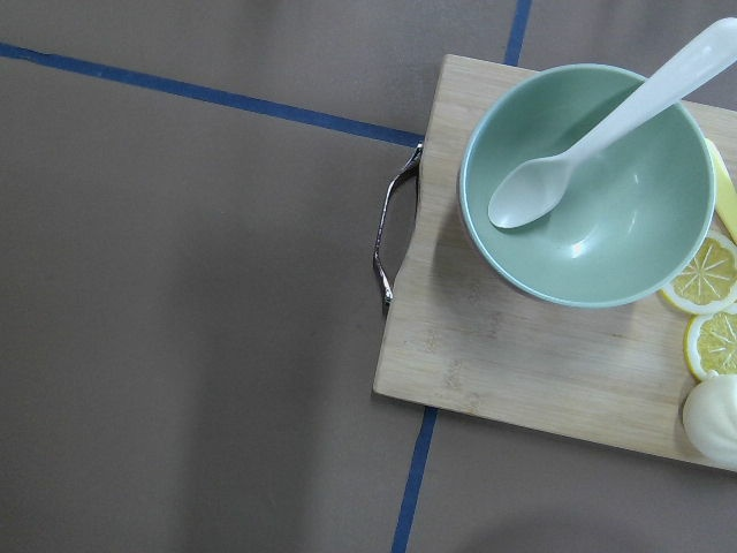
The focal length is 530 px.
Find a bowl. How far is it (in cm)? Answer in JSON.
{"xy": [599, 219], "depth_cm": 33.9}
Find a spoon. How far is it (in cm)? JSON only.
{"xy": [541, 190], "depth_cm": 32.7}
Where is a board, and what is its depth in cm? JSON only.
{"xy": [507, 345], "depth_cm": 36.0}
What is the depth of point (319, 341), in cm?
37.3
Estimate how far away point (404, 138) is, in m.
0.378
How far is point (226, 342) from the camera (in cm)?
37.4
